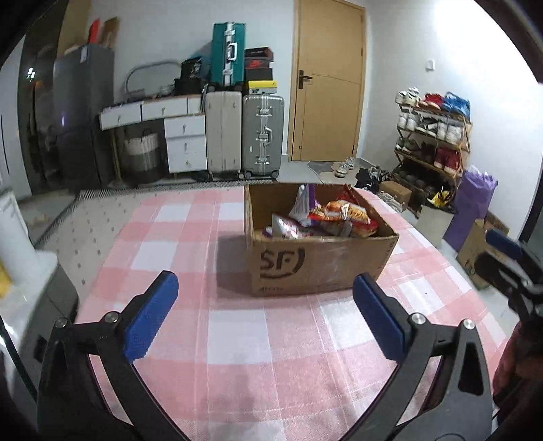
1. Now determine: the spot at (x=358, y=248) or the spot at (x=117, y=128), which is farther from the camera?
spot at (x=117, y=128)
2. From the camera, how far is the spot at (x=197, y=131) (feet)? Number only.
6.3
3. I'd like the distance from the camera to the spot at (x=249, y=70). Use feet. Number only.
6.3
4. closer one? the spot at (x=319, y=40) / the spot at (x=371, y=143)
spot at (x=319, y=40)
5. From this vantage point, how far off is the spot at (x=213, y=186) (feet)? Number only.
6.9
6. What's the length of the vector from the spot at (x=249, y=70) to the spot at (x=358, y=248) (feet)? Number only.
7.9
7. The spot at (x=197, y=131) and the spot at (x=371, y=143): distance (feet)? Number only.
8.8
